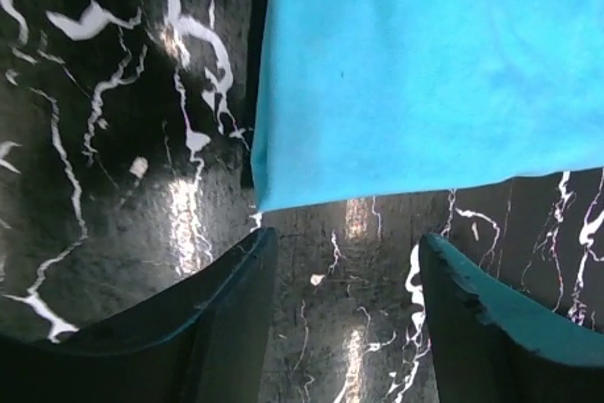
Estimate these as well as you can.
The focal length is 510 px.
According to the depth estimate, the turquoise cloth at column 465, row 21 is 0.196 metres from the camera.
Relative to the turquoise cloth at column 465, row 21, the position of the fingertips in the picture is lower.
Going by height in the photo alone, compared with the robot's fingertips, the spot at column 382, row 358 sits lower.
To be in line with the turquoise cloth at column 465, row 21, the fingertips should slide 0.044 metres right.
